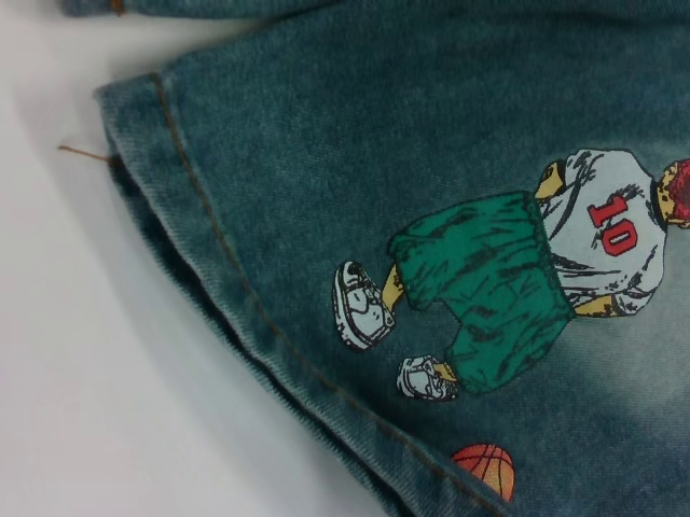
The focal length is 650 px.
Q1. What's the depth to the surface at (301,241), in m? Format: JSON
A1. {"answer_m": 0.189}

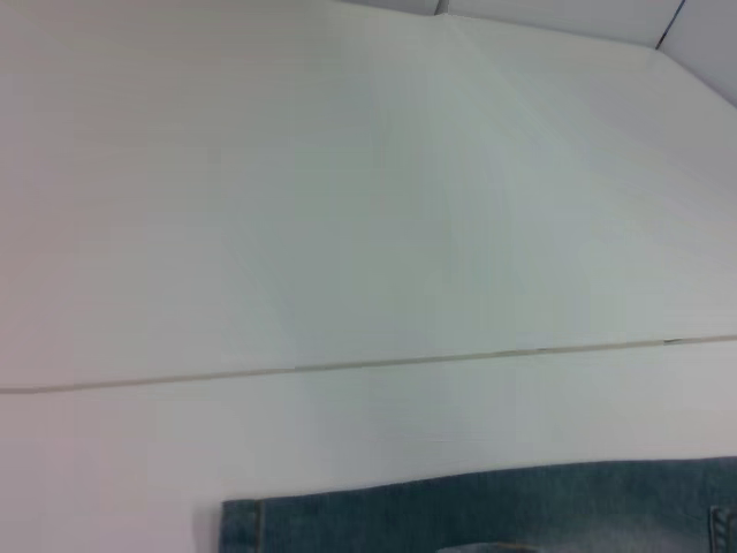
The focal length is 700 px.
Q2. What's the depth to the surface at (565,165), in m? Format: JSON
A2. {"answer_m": 0.717}

